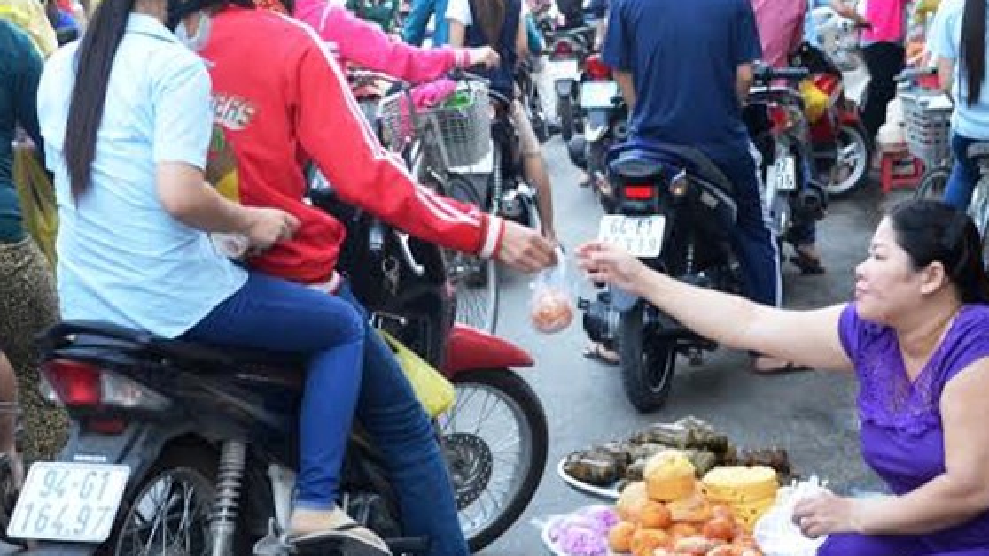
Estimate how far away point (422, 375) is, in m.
5.512
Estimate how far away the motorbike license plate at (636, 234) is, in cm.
798.8
